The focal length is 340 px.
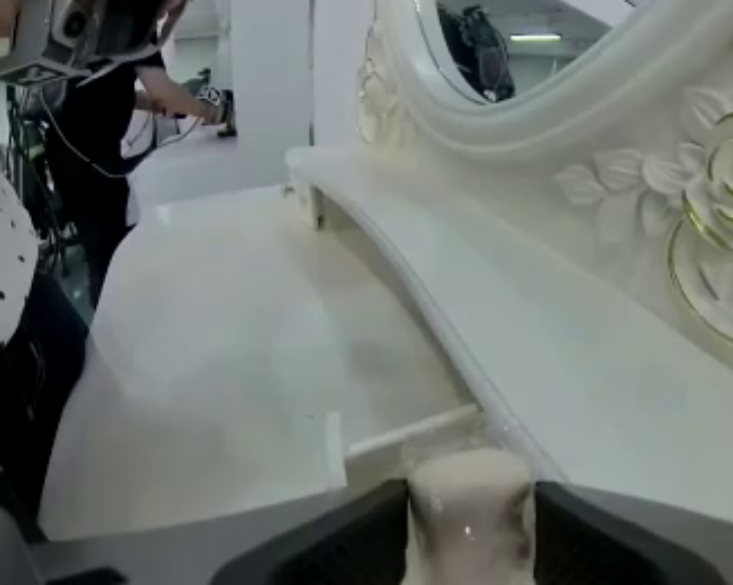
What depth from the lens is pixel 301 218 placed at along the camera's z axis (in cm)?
55.0

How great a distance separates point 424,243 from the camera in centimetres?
24.6

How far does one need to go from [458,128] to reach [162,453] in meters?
0.362

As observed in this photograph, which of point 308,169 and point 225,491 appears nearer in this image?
point 225,491

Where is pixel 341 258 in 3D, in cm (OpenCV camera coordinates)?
(-3.1, -4.2, 43.3)

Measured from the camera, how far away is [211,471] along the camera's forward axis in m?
0.206

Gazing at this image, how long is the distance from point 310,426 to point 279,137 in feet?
3.717

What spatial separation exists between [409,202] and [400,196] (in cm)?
2.7

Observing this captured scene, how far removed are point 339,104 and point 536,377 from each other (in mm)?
897

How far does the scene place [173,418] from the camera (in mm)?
245

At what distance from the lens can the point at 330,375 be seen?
268 mm

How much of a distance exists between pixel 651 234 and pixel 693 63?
0.324ft

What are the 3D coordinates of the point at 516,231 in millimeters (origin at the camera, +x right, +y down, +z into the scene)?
(126, -54, 267)

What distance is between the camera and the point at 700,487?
87 mm

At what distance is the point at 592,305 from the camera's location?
0.608 ft

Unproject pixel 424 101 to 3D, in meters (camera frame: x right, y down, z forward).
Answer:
(0.055, -0.213, 0.348)

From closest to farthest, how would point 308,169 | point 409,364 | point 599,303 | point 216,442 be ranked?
point 599,303
point 216,442
point 409,364
point 308,169

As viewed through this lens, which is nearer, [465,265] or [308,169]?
[465,265]

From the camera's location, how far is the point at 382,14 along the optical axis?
413 mm

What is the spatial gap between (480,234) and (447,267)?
0.076 meters

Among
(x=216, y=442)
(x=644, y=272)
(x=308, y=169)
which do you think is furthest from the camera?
(x=308, y=169)

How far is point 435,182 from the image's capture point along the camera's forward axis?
1.258 ft

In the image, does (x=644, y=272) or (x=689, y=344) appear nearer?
(x=689, y=344)
